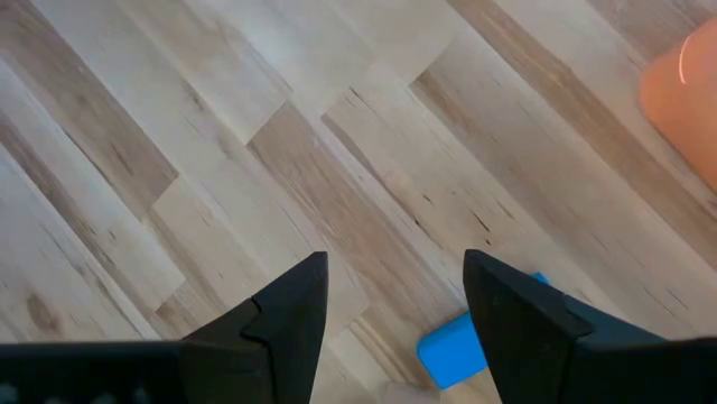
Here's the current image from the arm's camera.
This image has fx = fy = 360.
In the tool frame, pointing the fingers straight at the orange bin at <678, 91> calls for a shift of 11 centimeters right and 5 centimeters up.
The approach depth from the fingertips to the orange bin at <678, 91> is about 5 centimeters.
